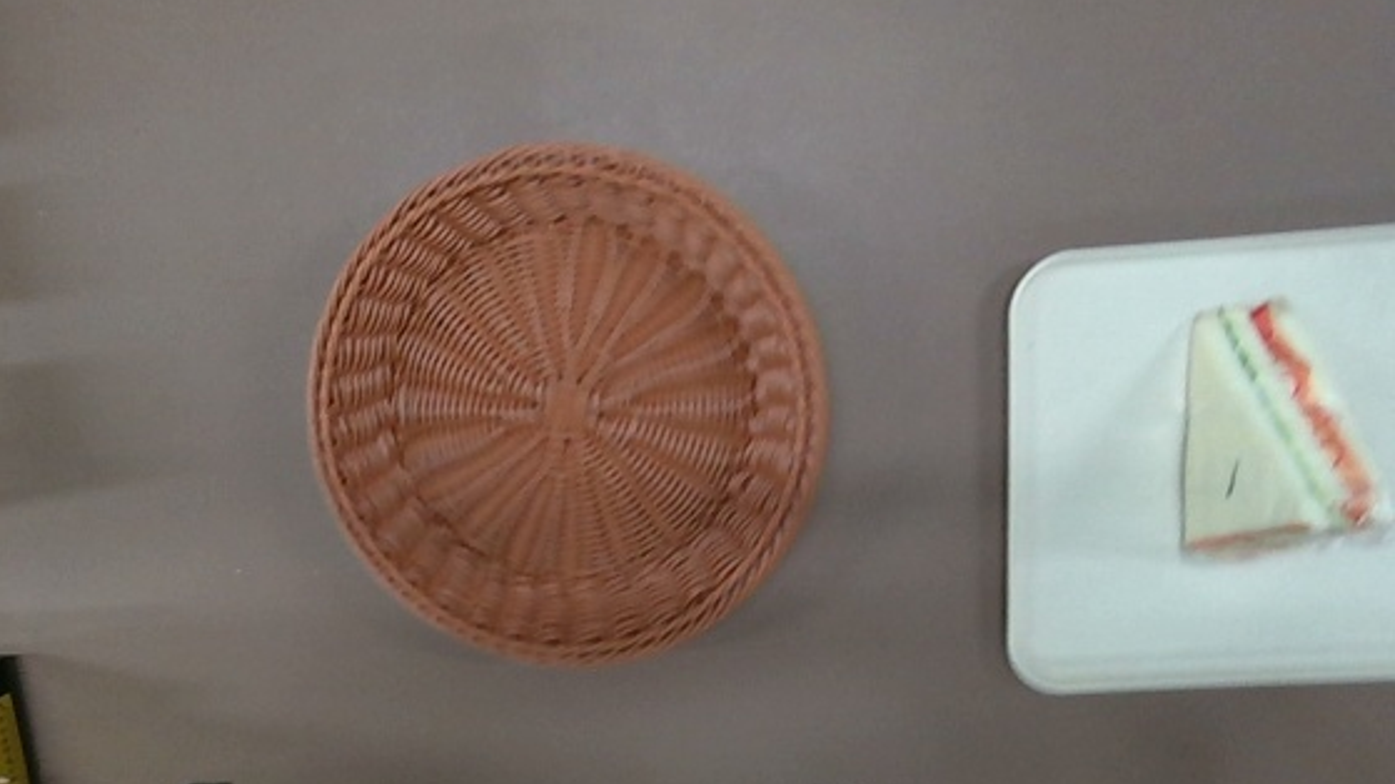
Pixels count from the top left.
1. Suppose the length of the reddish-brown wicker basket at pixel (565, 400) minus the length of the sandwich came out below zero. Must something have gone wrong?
Yes.
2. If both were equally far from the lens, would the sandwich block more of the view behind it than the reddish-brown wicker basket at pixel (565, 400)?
No.
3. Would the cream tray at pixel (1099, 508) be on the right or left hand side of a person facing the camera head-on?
Left.
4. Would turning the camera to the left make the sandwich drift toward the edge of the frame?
Yes.
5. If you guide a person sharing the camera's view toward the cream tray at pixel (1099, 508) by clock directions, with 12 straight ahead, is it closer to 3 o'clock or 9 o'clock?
3 o'clock.
